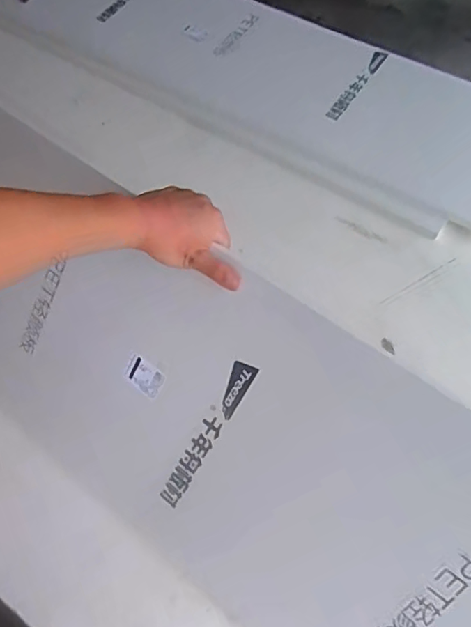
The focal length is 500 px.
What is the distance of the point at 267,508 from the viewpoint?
64.1 cm

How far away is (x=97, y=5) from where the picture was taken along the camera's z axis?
3.540ft

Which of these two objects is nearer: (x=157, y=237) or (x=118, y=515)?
(x=157, y=237)

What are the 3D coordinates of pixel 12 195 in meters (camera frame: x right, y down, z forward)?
(-0.184, -0.096, 0.405)

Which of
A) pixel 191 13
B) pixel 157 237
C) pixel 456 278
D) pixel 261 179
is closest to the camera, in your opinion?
pixel 157 237

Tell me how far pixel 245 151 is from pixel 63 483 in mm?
658

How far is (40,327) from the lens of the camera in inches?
25.72

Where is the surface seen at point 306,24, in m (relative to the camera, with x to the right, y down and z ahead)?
(0.137, -0.571, 1.038)

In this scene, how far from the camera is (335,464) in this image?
656mm

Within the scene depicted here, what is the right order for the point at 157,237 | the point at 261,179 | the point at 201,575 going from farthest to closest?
1. the point at 261,179
2. the point at 201,575
3. the point at 157,237

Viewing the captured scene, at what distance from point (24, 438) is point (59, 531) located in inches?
5.16

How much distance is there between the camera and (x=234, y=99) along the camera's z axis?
3.249 ft

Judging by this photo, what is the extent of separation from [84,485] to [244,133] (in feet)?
2.237

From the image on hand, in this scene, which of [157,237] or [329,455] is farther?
[329,455]

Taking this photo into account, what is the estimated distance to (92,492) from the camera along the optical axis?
63.5 cm

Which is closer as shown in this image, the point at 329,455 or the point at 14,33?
the point at 329,455

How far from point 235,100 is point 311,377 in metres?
0.600

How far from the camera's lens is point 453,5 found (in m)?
2.281

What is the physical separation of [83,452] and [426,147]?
77.2 centimetres

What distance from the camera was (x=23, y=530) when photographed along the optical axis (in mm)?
627

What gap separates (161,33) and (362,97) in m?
0.433

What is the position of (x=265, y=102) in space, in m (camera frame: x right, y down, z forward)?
(0.054, -0.398, 0.980)

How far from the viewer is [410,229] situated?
886 mm
